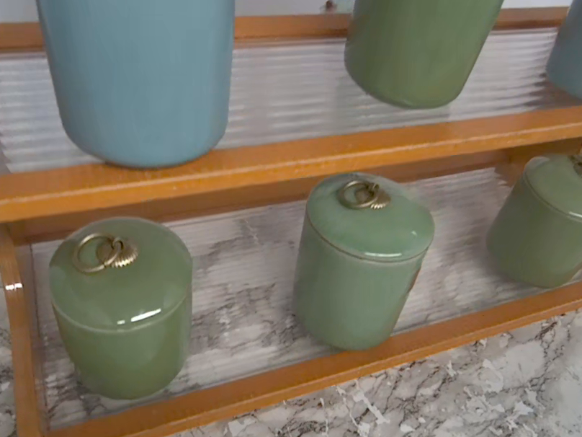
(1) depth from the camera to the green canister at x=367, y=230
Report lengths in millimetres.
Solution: Roughly 281mm.
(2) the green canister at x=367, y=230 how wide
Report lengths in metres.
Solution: Around 0.073m across.
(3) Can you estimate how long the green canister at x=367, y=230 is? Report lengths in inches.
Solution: 4.2in, roughly.
